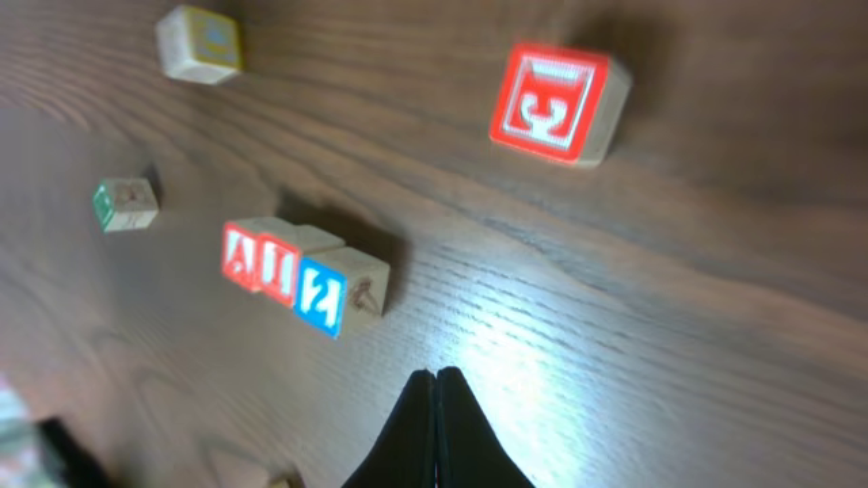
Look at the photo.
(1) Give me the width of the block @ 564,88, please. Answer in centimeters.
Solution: I'd say 3.7 cm.
